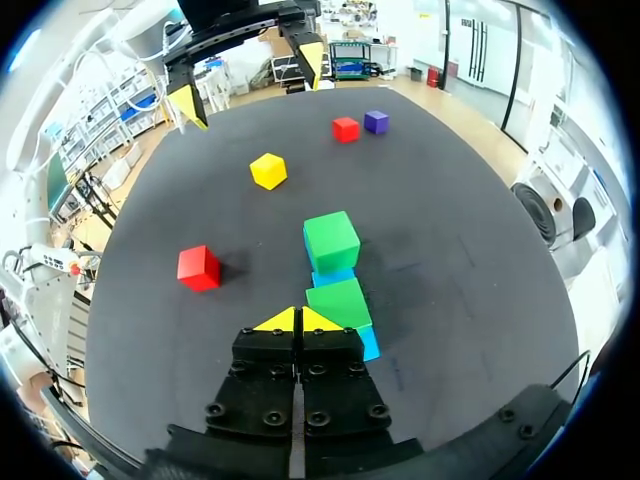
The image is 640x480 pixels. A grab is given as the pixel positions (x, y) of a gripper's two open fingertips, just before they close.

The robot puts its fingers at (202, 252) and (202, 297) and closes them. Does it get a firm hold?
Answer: Yes

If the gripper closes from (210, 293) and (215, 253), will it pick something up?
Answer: Yes

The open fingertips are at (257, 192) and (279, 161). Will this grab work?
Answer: Yes

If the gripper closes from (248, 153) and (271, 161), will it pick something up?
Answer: No

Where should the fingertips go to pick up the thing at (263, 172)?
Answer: [[244, 180], [297, 170]]

